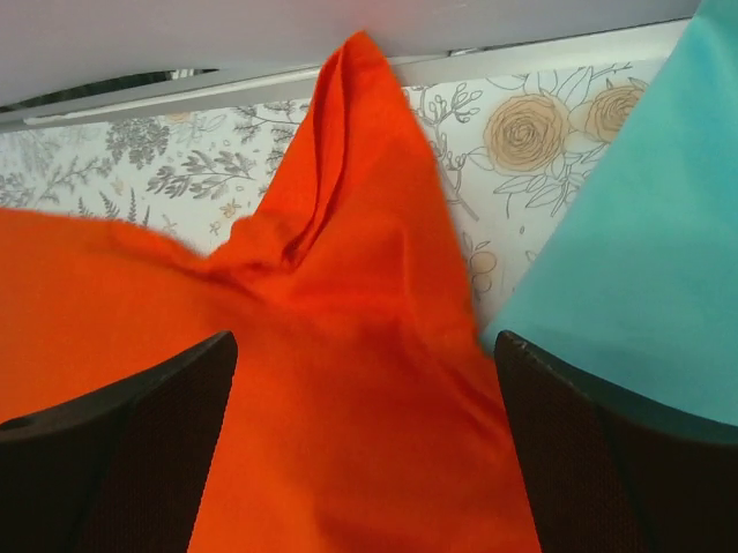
Looking at this photo, what's the depth of the surface at <492, 428> in meters?
0.200 m
Looking at this photo, what's the depth of the surface at <260, 379> in meters?
0.249 m
Looking at this photo, what's the depth of the surface at <15, 217> in meters?
0.425 m
Looking at this photo, what's the depth of the surface at <491, 285> in meters?
0.219 m
Looking at this photo, what's the depth of the surface at <708, 127> in meters?
0.148 m
